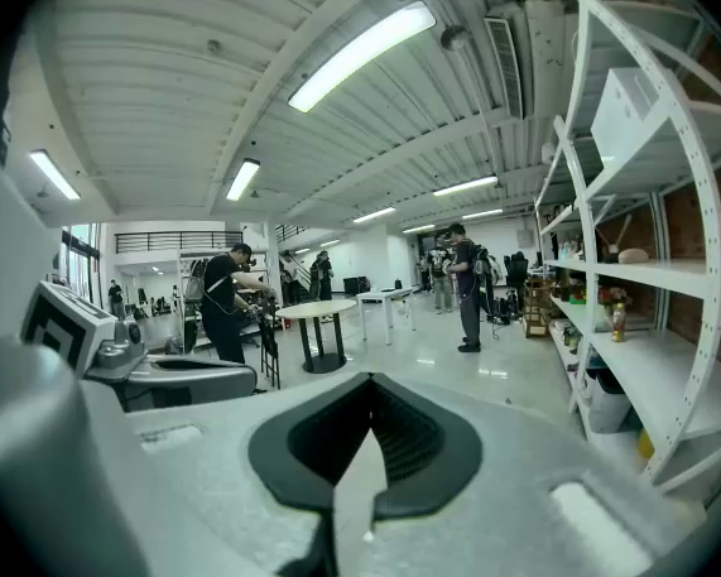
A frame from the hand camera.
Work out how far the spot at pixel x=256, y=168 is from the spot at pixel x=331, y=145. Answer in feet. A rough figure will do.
3
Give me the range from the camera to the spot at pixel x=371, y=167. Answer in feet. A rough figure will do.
9
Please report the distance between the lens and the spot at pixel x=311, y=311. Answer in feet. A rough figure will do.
7
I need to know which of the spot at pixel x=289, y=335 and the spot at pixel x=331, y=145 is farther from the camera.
spot at pixel x=289, y=335
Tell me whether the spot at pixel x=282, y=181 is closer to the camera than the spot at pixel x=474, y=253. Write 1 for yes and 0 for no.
0
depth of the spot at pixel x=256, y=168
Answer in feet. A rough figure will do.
6
